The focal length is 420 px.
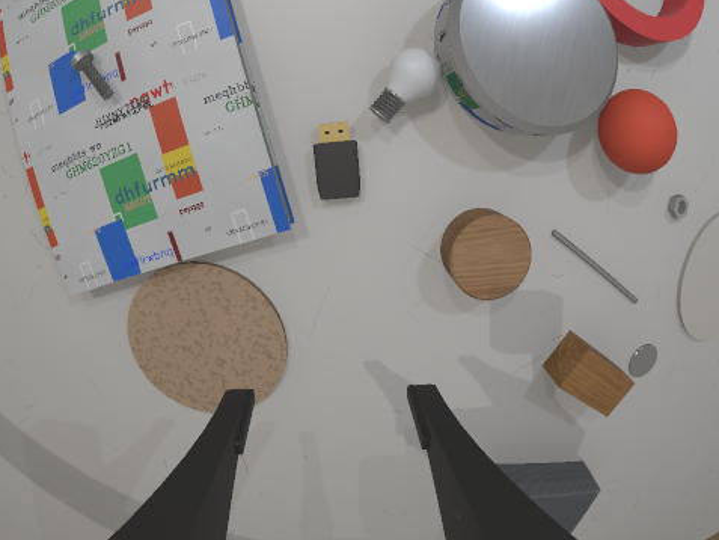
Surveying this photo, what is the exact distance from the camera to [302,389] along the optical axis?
233 millimetres

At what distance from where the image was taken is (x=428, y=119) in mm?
190

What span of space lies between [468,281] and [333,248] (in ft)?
0.222

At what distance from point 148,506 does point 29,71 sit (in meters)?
0.220

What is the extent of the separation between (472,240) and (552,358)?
0.335 feet

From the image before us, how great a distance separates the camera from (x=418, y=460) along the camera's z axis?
10.00 inches

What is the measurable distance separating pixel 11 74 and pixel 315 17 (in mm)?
168

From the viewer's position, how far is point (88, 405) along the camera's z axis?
23.5 cm

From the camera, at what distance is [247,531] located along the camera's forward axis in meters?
0.275

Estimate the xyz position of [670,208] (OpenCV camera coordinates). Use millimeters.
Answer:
(189, -37, 204)

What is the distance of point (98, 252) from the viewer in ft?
0.609

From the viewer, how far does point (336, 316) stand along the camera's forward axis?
0.719ft

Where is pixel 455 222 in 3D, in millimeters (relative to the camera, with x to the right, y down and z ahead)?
(47, -23, 198)

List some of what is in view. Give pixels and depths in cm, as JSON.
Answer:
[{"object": "bulb", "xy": [407, 82], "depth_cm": 16.5}, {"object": "bolt", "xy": [91, 71], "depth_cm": 15.0}, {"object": "can", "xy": [526, 46], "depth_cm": 14.7}, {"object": "cylinder", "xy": [486, 254], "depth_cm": 18.8}, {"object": "plug", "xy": [336, 162], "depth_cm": 18.7}, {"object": "coaster", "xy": [205, 335], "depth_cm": 21.6}]

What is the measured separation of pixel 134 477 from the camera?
0.841 feet
